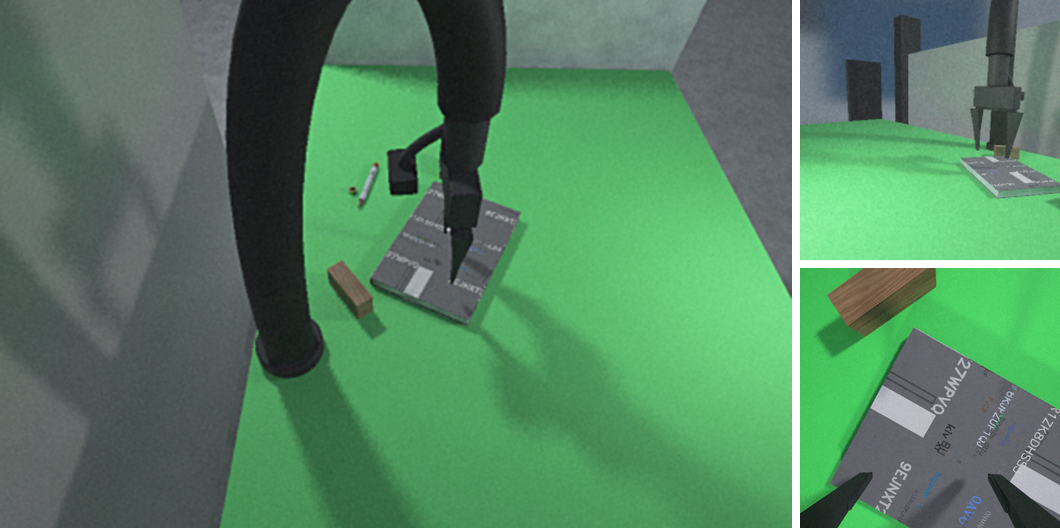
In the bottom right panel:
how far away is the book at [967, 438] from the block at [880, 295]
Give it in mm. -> The Euclidean distance from the block at [880, 295] to the book at [967, 438] measures 131 mm.
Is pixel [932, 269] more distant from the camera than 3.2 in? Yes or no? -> Yes.
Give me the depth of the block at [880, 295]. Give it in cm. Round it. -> Looking through the camera, the block at [880, 295] is about 15 cm away.
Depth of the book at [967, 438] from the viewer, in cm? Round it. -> The book at [967, 438] is at a depth of 17 cm.
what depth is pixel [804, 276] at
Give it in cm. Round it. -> The camera is separated from pixel [804, 276] by 19 cm.
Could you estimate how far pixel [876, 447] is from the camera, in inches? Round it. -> The distance between the lens and pixel [876, 447] is 7 in.
